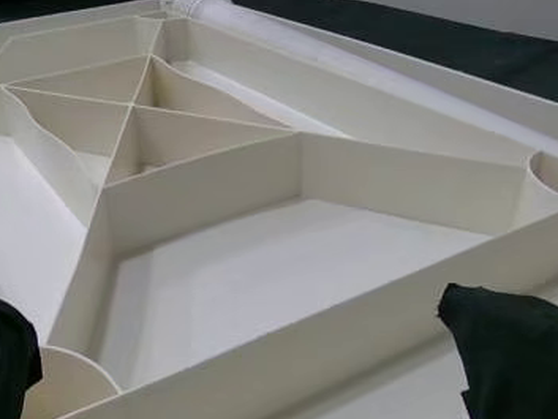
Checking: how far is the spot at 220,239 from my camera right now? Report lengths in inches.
approximately 11.0in
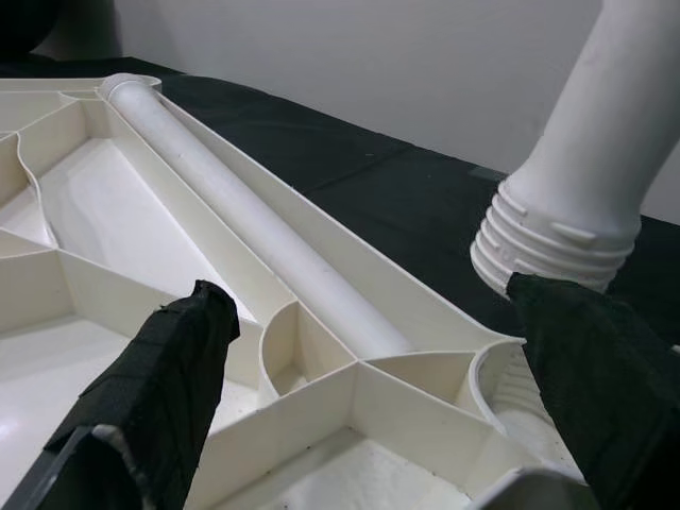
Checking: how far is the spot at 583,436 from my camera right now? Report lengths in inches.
approximately 3.0in
